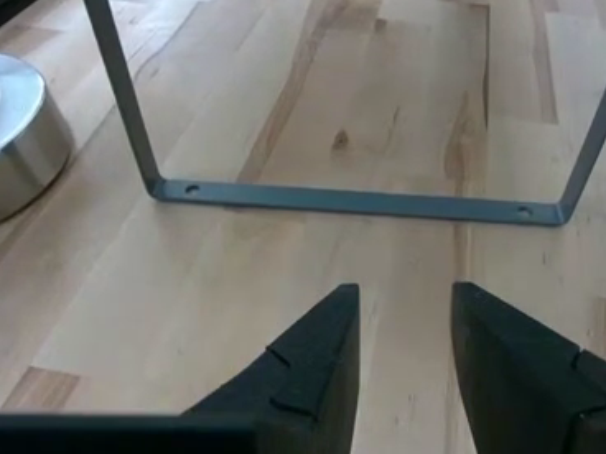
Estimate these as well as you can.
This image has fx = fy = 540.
Tell me the distance from the viewpoint to the spot at pixel (287, 244). Give it in centimetres. Format: JSON
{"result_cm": 26}
Is the spot at pixel (86, 217) farther from the camera than the spot at pixel (596, 395), or is it the other way around? Format: JSON
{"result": "spot at pixel (86, 217)"}
What's nearer the camera in this picture, the spot at pixel (376, 341) or the spot at pixel (570, 362)? Format: JSON
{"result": "spot at pixel (570, 362)"}
The spot at pixel (499, 22) — depth in centimetres? Format: JSON
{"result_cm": 40}
